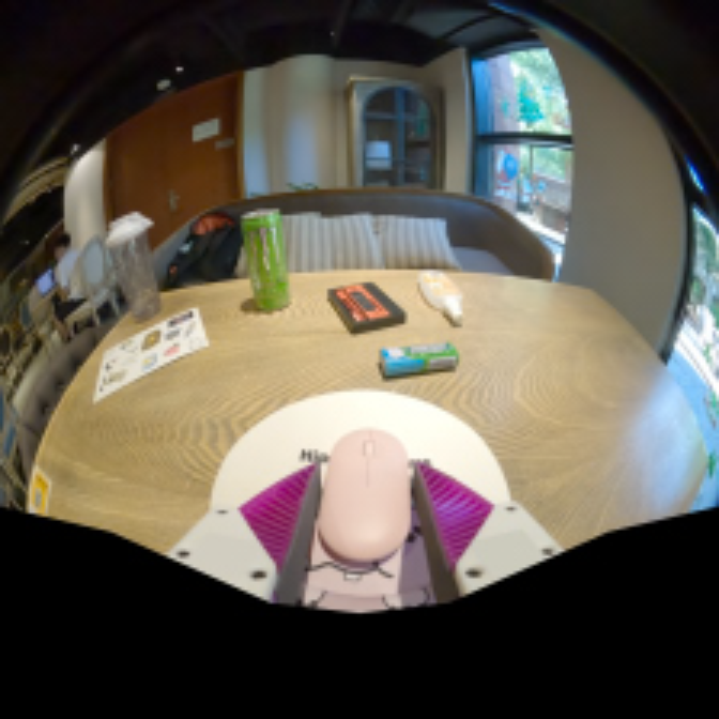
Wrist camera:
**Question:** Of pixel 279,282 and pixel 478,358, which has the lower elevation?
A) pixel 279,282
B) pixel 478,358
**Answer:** B

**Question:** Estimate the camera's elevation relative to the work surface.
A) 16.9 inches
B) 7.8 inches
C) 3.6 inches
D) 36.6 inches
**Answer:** B

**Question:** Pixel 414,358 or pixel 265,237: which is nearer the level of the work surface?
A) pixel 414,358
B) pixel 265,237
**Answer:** A

